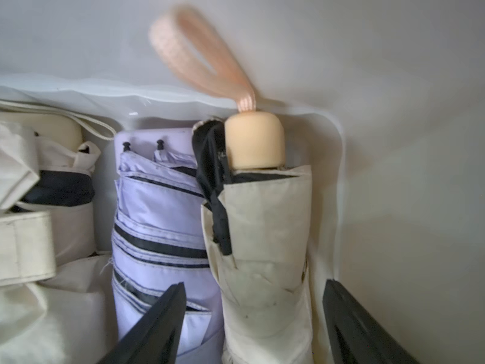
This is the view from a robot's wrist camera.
To aim at the cream umbrella at [266, 235], must I shift up or down in what my camera sees?
A. up
B. down
-> A
Is the lavender umbrella at [159, 220] on the gripper's right or left side?
A. right
B. left
-> B
Relative to the claw's center line in the wrist camera, how far up or down is the lavender umbrella at [159, 220]?
A. up by 20 millimeters
B. down by 20 millimeters
-> A
How far does the hand need to go straight ahead to be even with the cream umbrella at [266, 235]? A rough figure will do.
-> 10 millimeters.
Along the viewing direction, how far away is the lavender umbrella at [159, 220]?
A. 58 millimeters
B. 109 millimeters
C. 30 millimeters
-> B
Exercise: find the lateral displacement from the fingertips to the cream umbrella at [266, 235]. A rough figure will do.
-> Right by 6 millimeters.
